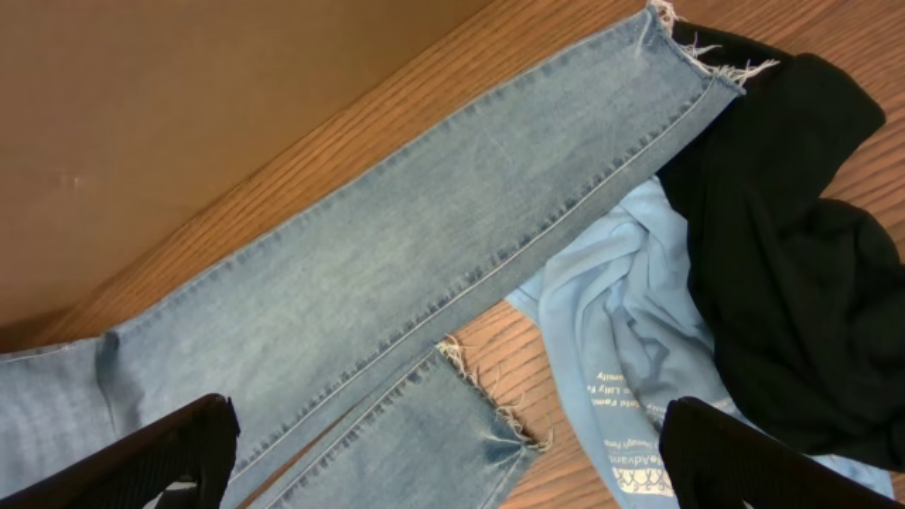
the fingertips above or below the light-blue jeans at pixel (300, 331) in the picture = below
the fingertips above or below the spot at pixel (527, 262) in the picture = below
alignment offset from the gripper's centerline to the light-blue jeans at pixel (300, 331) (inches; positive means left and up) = (5.6, -7.0)
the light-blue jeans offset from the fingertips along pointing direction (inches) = 11.5
